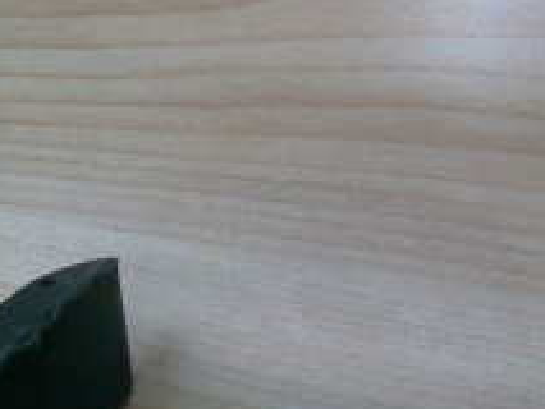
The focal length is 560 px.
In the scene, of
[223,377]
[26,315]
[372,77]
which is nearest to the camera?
[26,315]

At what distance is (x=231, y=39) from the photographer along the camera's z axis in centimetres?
13.9

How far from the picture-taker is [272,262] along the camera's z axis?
4.21 inches

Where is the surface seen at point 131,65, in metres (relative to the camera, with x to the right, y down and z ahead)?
(-0.032, -0.032, 0.138)

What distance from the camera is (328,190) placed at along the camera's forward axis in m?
0.114

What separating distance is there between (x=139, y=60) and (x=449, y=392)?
0.333 feet

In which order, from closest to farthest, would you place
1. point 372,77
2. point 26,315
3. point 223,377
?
point 26,315 < point 223,377 < point 372,77

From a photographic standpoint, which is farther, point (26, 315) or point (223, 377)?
point (223, 377)

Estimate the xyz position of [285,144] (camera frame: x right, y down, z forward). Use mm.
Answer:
(3, -13, 121)

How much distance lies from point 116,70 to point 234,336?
72 millimetres

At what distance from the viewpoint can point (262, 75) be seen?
13.2 cm

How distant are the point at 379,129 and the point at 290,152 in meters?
0.020

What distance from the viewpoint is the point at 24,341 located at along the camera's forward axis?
0.067 meters

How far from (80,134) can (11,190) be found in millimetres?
18

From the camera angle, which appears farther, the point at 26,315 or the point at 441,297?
the point at 441,297

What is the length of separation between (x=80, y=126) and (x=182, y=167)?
0.086ft

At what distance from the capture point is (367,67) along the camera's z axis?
5.09 inches

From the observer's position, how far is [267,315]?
0.333 ft

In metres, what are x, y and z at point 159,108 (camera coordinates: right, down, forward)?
(-0.024, -0.021, 0.130)

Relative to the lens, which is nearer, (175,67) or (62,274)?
(62,274)

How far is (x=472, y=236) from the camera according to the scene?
0.342ft

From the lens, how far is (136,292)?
4.23 inches

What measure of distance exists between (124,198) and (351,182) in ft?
0.152
